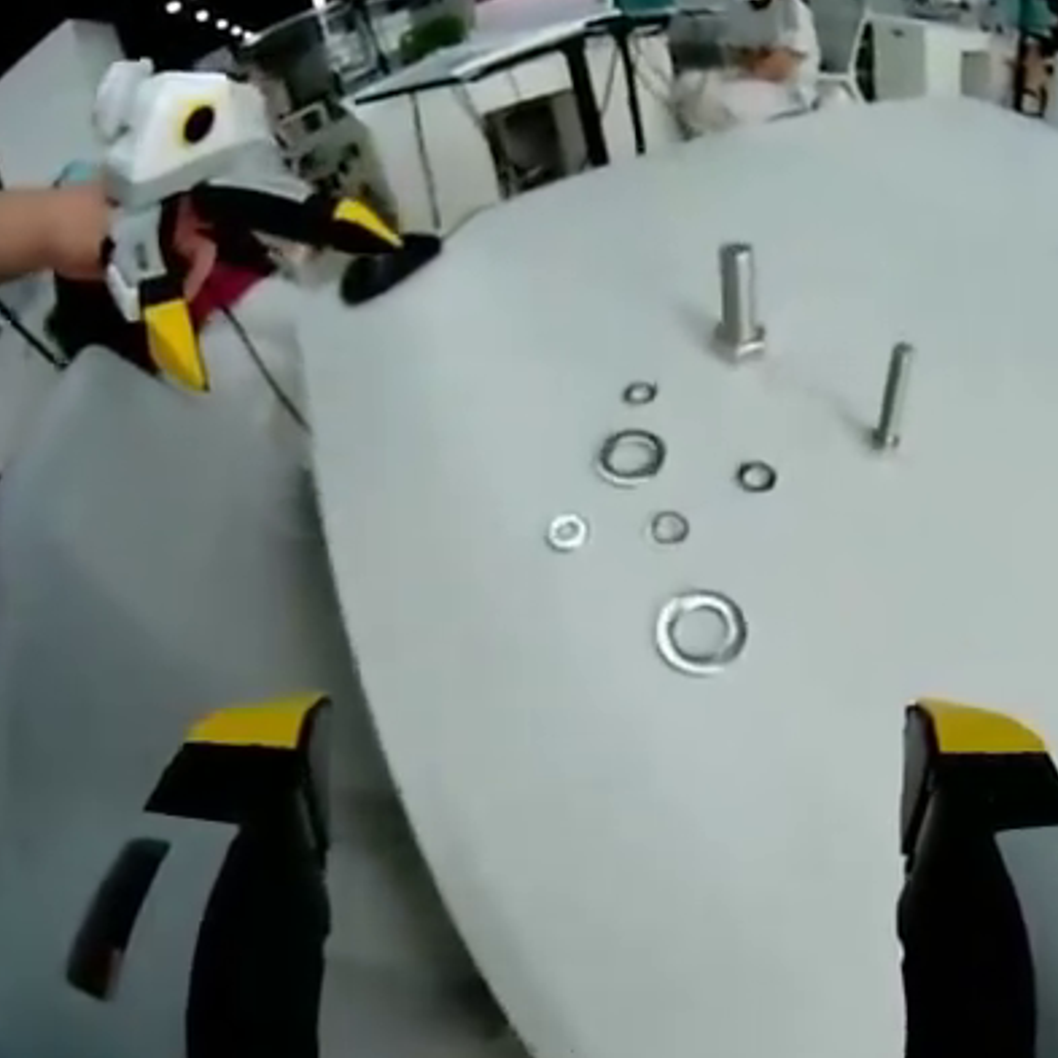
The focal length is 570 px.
**Would moving the thin small bolt at x=903, y=348 leftward in the camera view bring it horizontally closer to the washer at x=693, y=663?**
Yes.

**With x growing to the right, is centre_x minus the thin small bolt at x=903, y=348's x less than zero?**
Yes.

